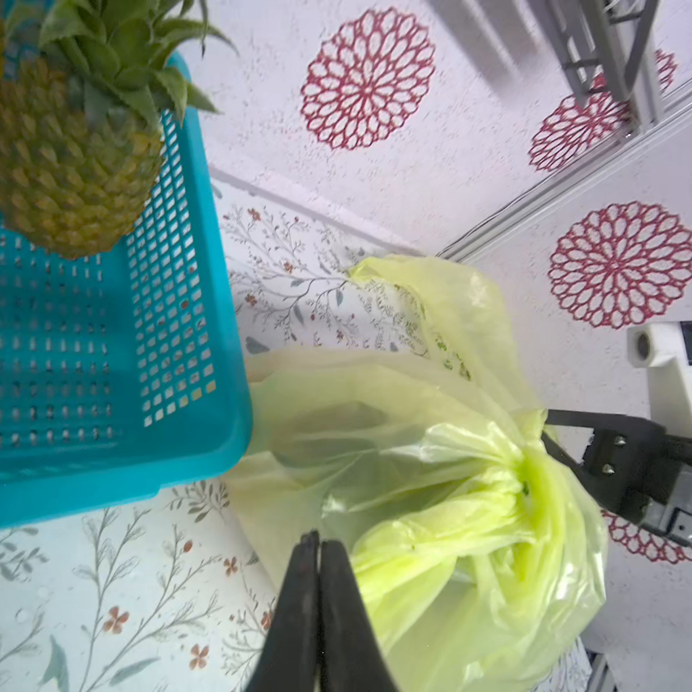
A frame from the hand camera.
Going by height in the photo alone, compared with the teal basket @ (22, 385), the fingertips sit lower.
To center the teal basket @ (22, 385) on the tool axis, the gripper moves 19.8 cm to the left and 4.9 cm down.
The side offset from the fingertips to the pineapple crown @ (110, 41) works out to 10.8 cm to the left.
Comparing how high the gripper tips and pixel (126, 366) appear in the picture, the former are lower.
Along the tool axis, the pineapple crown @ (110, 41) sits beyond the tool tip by 17.4 cm.
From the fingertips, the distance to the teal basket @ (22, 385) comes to 25.4 cm.
